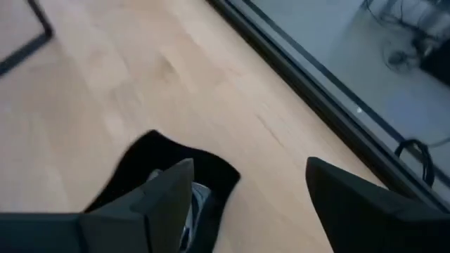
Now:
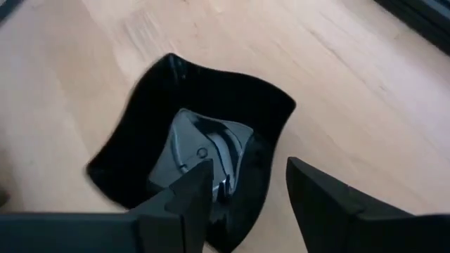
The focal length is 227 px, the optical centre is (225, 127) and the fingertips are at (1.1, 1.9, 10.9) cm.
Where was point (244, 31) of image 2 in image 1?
[209, 111]
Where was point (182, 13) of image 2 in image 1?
[162, 89]
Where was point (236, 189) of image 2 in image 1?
[194, 240]
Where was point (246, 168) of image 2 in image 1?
[203, 221]
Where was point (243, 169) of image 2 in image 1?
[201, 222]
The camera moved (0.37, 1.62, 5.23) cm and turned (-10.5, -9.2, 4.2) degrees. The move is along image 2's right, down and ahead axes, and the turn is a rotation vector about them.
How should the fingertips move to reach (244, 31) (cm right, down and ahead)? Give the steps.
Match in image 1: (209, 111)
Lens distortion: small
Without the rotation = (209, 111) rotated by (10.5, 9.2, -4.2) degrees = (243, 68)
Disparity in y = 68 - 31 = 37 px
Pixels from centre = 68 - 127 = -59 px
Depth = (focal length · move down - pixels from centre · move ahead) / disparity = (227 · 1.62 - (-59) · 5.23) / 37 = (367.74 - (-308.57)) / 37 = 676.31 / 37 = 18.3 cm
Right of the camera = (x - centre x) · depth / focal length = (244 - 225) · 18.3 / 227 = 1.5 cm
Down from the camera = (y - centre y) · depth / focal length = (31 - 127) · 18.3 / 227 = -7.7 cm
Offset = (right, down, depth) - fingertips = (1.5, -7.7, 18.3) - (1.1, 1.9, 10.9) = (0.4, -9.6, 7.4) cm
Would the fingertips close on that exact spot? no
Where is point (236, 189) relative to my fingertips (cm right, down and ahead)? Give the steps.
Match in image 1: (194, 240)
Lens distortion: small
Without the rotation = (194, 240) rotated by (10.5, 9.2, -4.2) degrees = (238, 192)
Disparity in y = 192 - 189 = 3 px, too small to triangulate
Depth by eye ≈ 11.7 cm
Right of the camera = (x - centre x) · depth / focal length = (236 - 225) · 11.7 / 227 = 0.6 cm
Down from the camera = (y - centre y) · depth / focal length = (189 - 127) · 11.7 / 227 = 3.2 cm
Offset = (right, down, depth) - fingertips = (0.6, 3.2, 11.7) - (1.1, 1.9, 10.9) = (-0.5, 1.3, 0.8) cm
Would the fingertips close on that exact spot? maybe
